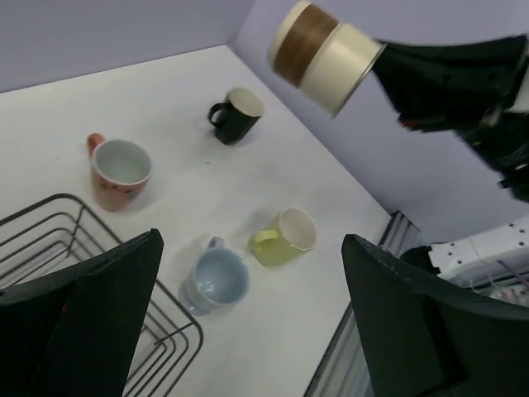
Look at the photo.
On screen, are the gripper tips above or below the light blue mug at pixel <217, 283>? above
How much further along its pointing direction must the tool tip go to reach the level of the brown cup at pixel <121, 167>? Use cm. 27.4
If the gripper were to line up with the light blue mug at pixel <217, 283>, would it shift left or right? left
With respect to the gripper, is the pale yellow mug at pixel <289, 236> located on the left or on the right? right
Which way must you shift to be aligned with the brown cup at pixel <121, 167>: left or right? left
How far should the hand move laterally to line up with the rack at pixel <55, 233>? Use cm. 29.4 to the left
